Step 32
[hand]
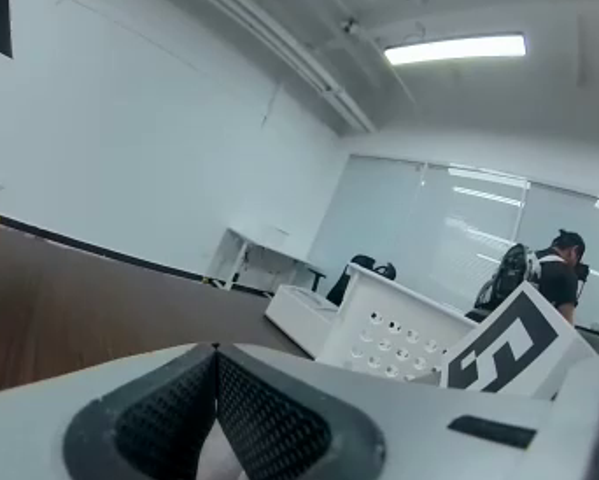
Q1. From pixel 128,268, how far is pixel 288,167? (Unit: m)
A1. 3.02

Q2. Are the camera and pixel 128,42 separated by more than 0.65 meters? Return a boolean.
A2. true

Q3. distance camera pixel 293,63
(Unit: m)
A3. 2.49

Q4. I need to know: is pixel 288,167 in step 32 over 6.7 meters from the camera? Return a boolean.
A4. false

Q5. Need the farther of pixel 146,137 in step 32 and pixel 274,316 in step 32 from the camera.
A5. pixel 146,137 in step 32

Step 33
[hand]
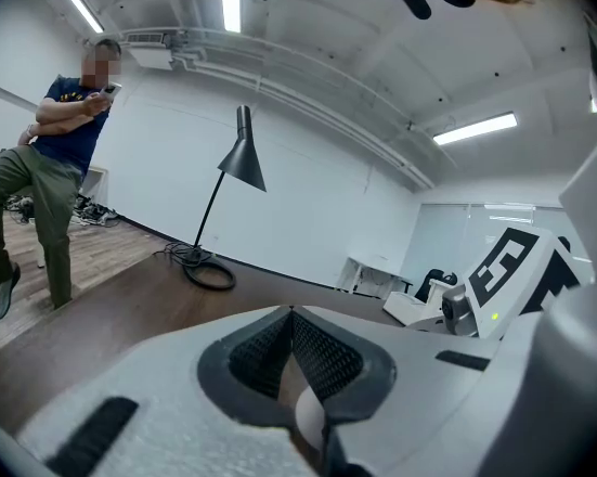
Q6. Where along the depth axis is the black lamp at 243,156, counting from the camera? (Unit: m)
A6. 0.37

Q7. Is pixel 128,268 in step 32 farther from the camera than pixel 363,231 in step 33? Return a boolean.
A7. false

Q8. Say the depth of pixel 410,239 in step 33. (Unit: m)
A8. 3.19

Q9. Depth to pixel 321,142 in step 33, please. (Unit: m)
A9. 2.59

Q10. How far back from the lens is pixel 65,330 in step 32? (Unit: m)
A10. 0.22

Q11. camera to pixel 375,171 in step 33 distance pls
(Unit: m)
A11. 2.95

